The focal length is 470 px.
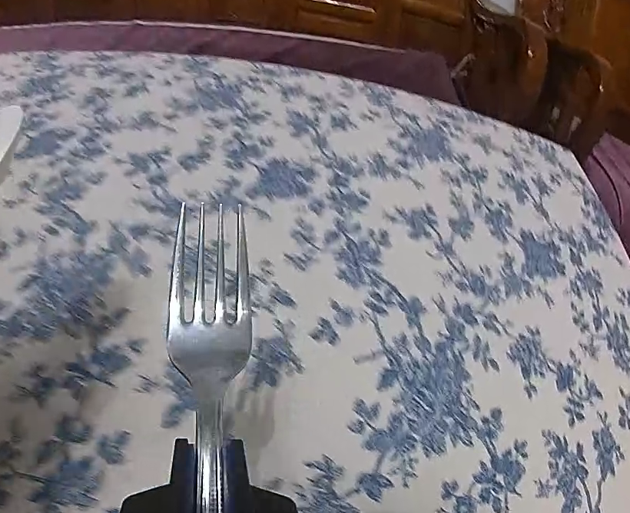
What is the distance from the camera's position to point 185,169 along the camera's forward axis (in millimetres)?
379

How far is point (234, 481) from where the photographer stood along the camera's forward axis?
94 mm

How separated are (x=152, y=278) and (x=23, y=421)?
0.121m

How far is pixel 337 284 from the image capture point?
308 millimetres

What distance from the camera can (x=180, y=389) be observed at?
23.0 cm

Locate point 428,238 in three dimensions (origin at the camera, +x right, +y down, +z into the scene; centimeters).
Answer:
(8.9, -1.6, 36.4)

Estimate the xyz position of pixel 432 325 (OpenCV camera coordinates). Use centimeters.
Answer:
(7.7, 4.2, 29.7)

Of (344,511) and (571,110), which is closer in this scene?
(344,511)

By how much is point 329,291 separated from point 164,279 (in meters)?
0.105

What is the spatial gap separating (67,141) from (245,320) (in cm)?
35.1

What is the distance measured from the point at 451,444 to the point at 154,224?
0.791 feet

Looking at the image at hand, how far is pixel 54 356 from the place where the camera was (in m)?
0.228

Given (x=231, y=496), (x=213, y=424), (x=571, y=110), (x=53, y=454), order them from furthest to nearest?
(x=571, y=110) → (x=53, y=454) → (x=213, y=424) → (x=231, y=496)

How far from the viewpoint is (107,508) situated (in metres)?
0.175

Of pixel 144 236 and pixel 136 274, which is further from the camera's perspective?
pixel 144 236

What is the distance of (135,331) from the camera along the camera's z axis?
0.252m

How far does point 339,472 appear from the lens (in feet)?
0.699

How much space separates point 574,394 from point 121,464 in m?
0.285

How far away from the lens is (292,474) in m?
0.208

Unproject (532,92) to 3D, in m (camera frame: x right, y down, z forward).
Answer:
(0.327, -0.247, 0.617)

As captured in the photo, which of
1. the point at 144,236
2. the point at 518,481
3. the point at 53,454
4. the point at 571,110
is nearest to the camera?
the point at 53,454

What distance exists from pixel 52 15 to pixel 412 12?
1.000 m

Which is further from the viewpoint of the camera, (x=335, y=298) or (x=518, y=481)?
(x=335, y=298)
